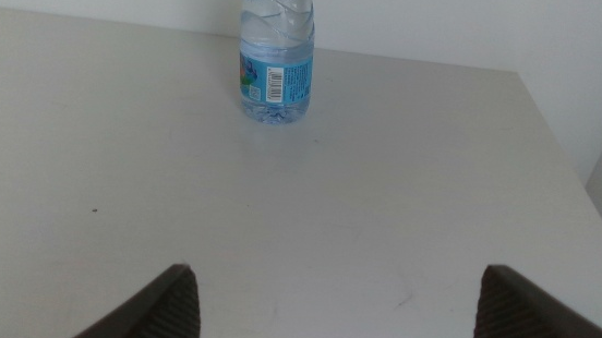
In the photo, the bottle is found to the left of the gripper.
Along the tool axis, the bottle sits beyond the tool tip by 0.312 metres.
